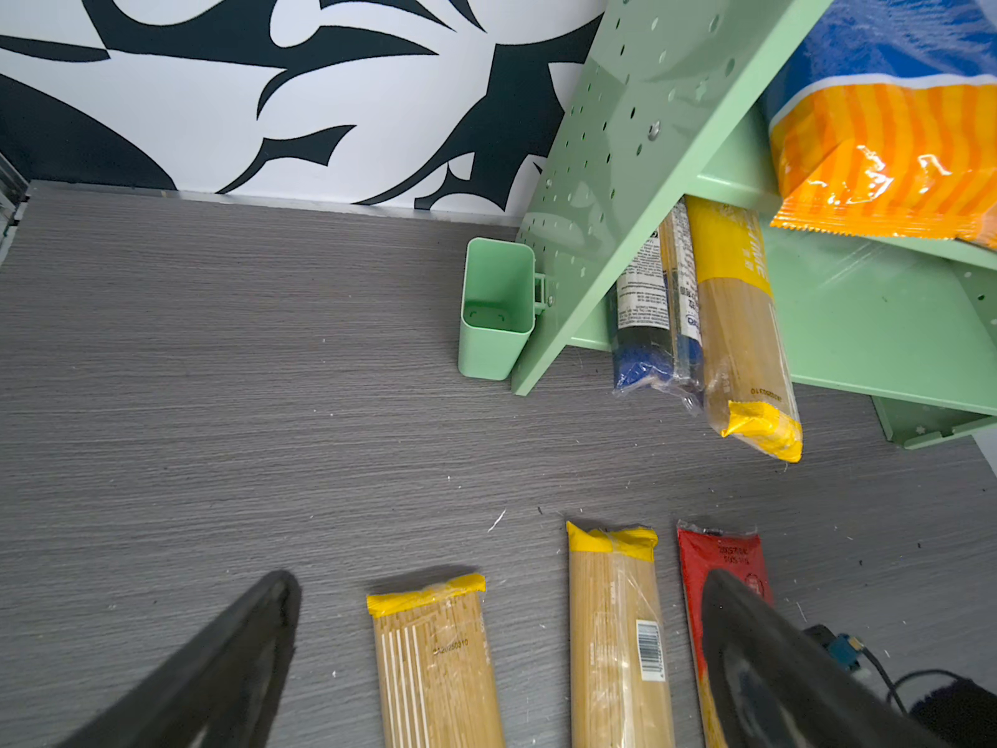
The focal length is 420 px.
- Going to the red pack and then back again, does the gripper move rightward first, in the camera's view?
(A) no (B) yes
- (B) yes
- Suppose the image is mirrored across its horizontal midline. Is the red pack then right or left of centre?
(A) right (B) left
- (A) right
